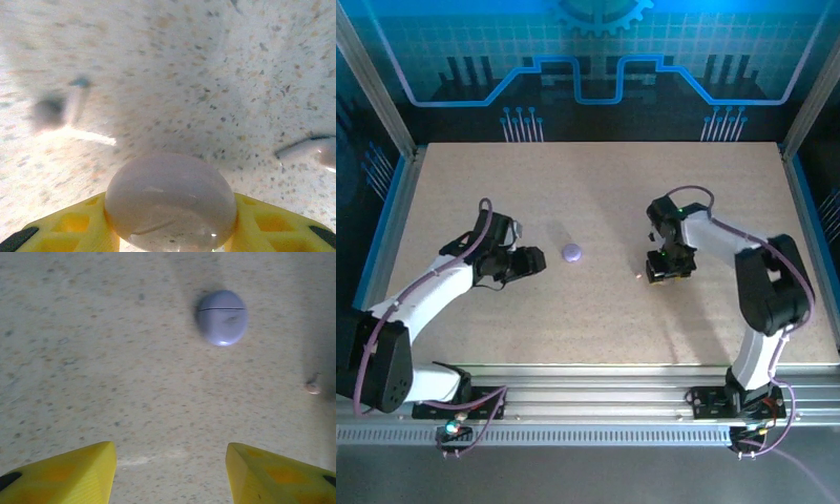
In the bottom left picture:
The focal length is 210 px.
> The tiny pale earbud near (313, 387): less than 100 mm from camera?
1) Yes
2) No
2
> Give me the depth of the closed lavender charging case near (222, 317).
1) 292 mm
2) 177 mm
2
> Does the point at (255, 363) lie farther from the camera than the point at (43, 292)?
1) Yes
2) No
1
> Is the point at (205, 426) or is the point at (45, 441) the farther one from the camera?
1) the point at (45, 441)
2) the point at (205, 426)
2
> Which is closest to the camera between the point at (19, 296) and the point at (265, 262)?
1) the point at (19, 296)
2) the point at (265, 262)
1
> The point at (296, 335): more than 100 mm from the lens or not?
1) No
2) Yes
2
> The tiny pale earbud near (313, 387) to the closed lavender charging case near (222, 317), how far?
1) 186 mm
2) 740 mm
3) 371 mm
1
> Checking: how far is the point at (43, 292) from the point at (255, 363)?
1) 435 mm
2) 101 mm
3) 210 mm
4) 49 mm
3
